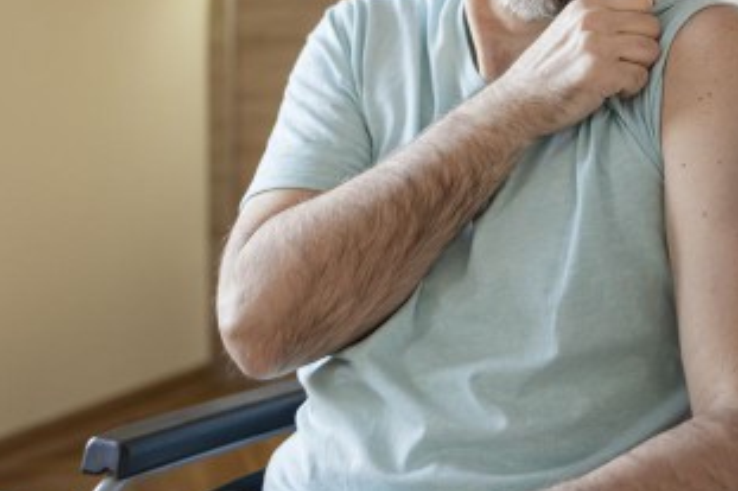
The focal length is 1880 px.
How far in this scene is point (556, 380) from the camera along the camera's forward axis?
5.04 feet

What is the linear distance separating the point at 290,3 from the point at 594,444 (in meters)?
2.90

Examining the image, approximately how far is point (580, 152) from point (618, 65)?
9 cm

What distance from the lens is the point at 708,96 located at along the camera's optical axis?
5.07 ft

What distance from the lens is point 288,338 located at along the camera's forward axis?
5.26 feet

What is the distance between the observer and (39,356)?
13.5 ft

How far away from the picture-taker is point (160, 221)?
14.6ft

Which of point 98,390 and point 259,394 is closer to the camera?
point 259,394

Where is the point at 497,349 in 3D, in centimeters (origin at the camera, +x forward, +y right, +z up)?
(156, 11, -9)

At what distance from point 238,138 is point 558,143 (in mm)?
2923

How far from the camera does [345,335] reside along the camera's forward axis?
1614 mm

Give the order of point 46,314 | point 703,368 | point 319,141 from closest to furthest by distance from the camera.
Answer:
point 703,368 → point 319,141 → point 46,314

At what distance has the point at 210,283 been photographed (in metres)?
4.60

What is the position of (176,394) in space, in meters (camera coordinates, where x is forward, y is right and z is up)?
(4.51, -0.45, -0.35)

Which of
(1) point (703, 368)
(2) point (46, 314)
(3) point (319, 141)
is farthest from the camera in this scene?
(2) point (46, 314)

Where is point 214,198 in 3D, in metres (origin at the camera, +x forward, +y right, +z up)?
(4.59, -0.37, 0.12)

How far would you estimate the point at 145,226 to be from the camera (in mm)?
4415

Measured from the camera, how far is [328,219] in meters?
1.60

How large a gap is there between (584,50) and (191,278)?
10.2 feet

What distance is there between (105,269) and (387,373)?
276 cm

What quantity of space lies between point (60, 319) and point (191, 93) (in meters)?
0.67

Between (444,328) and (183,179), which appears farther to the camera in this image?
(183,179)
